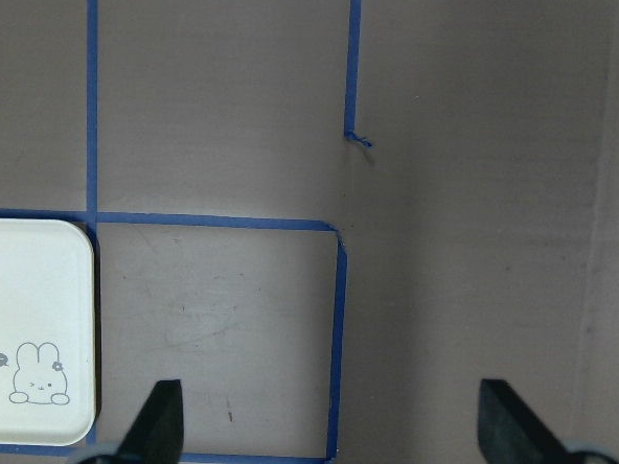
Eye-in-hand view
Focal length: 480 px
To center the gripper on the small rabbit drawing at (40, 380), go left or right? Left, I think.
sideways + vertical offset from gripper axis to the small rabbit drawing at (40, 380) The gripper should go 26.8 cm left and 14.1 cm down.
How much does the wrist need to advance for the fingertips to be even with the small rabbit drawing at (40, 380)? Something like 30.1 cm.
